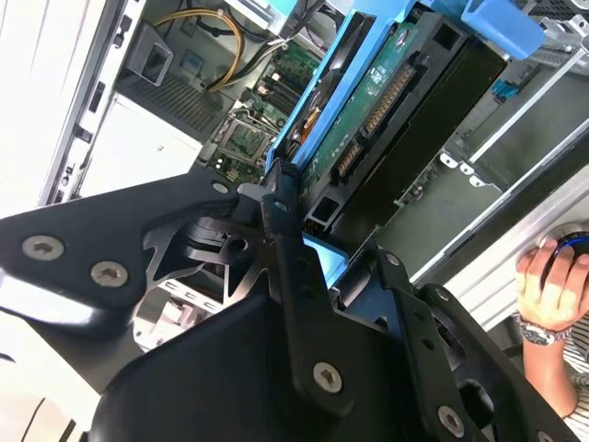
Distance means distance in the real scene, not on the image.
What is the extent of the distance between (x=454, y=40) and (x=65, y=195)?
0.339 m

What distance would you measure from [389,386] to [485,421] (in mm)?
33

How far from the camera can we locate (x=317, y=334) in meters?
0.072

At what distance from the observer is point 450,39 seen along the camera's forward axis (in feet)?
0.322

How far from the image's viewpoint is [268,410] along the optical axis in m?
0.062

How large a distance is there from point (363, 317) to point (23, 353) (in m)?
0.084

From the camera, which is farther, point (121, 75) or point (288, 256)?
point (121, 75)

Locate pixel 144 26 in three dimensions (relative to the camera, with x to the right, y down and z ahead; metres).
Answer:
(-0.107, -0.140, 0.263)

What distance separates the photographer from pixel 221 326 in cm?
7.2

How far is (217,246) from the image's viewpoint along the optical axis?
108 millimetres

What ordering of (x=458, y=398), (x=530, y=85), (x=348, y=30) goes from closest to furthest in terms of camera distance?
(x=458, y=398), (x=348, y=30), (x=530, y=85)

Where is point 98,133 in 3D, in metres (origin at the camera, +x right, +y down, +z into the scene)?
(-0.163, -0.071, 0.303)

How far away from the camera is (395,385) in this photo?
0.077 meters

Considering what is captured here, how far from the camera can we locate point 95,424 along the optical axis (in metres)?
0.053

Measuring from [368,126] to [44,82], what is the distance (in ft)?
1.595

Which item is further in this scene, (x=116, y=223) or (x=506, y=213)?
(x=506, y=213)

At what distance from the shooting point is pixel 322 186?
122 millimetres

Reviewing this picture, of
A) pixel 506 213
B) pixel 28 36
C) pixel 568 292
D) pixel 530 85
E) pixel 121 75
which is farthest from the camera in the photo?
pixel 568 292

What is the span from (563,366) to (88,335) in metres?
0.792

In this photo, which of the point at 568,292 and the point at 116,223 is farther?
the point at 568,292

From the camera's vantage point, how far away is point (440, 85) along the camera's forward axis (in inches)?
4.05

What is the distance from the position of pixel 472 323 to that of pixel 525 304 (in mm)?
539

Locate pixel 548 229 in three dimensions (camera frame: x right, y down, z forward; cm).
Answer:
(36.4, 1.5, 51.5)
